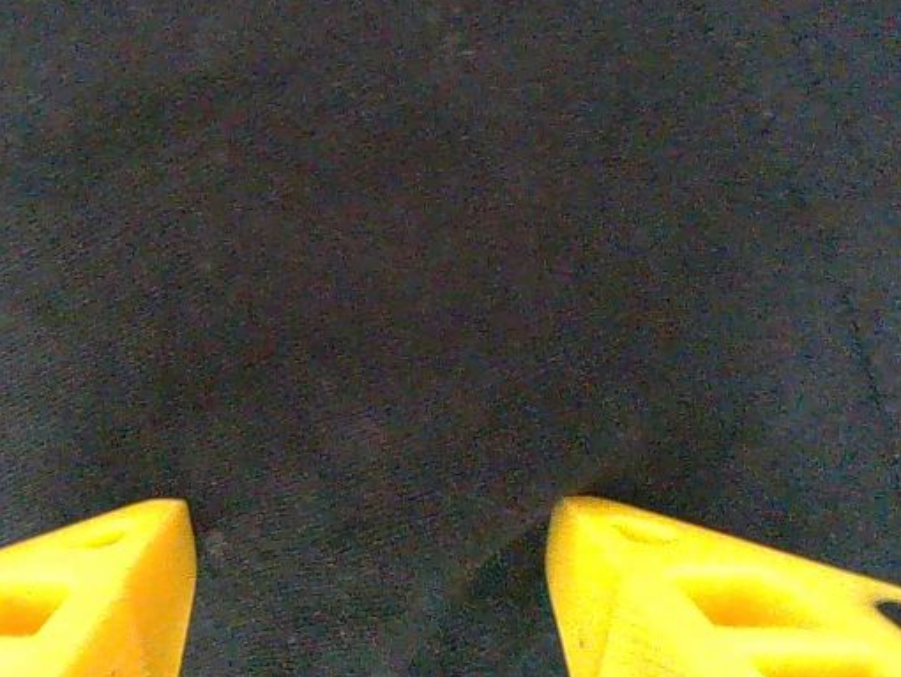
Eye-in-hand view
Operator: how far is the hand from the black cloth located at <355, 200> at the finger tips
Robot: 45 mm in a straight line.
